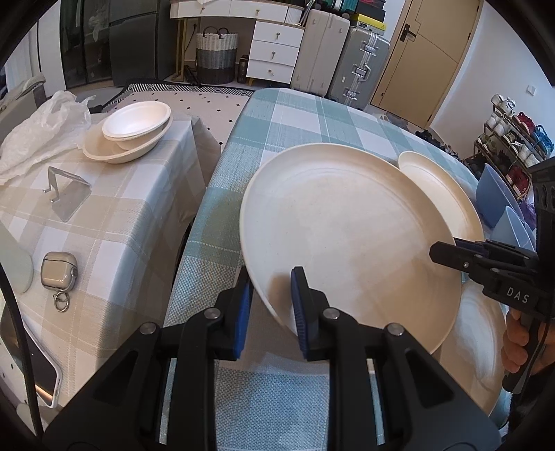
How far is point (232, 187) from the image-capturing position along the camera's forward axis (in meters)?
0.241

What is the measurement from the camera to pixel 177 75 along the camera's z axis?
178.5 centimetres

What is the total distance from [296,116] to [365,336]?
40.3 cm

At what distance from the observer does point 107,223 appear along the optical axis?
0.282 metres

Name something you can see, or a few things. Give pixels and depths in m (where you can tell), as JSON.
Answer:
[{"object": "large cream plate", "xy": [347, 236], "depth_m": 0.195}, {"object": "metal stand", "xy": [66, 194]}, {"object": "earbud case", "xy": [59, 270]}, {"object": "teal checked table", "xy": [295, 115], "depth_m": 0.389}, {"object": "beige checked side table", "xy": [114, 208], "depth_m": 0.301}, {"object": "plastic bag", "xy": [37, 132]}]

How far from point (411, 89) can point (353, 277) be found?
118.64 inches

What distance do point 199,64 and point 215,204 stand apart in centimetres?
207.2

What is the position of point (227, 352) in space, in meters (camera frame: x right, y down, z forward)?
(-0.016, 0.048, 0.064)

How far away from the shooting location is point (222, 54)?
148.9cm

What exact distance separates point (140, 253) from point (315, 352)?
1.148 feet

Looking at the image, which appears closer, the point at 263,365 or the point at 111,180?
the point at 263,365

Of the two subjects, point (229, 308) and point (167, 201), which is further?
point (167, 201)

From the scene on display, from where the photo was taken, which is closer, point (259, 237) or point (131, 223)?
point (259, 237)

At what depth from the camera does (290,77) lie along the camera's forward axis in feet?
5.451

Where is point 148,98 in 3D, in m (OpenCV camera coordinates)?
(-1.085, -1.042, 1.419)

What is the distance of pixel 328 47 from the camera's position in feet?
4.475

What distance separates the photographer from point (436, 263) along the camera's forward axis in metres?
0.168

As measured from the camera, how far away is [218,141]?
1166 mm
